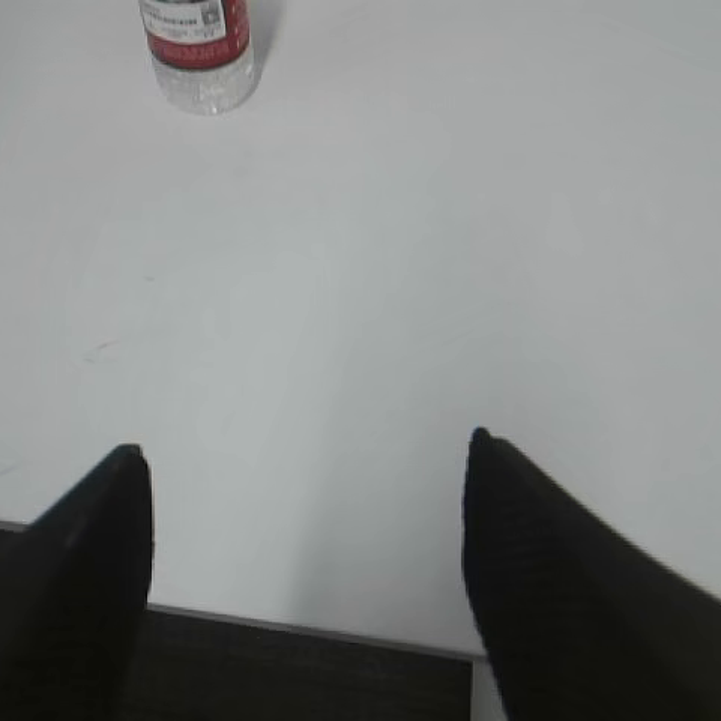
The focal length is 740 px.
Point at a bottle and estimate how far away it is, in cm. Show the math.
Position in the image: (199, 38)
Edge pixels: (152, 57), (253, 57)
Apparent span = 253 - 152 = 101 px
Physical span ≈ 6.1 cm
Depth = focal length * physical span / apparent span = 740 * 6.1 / 101 = 44.7 cm
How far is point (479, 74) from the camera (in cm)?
48.3
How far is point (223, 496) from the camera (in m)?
0.34
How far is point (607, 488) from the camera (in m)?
0.33
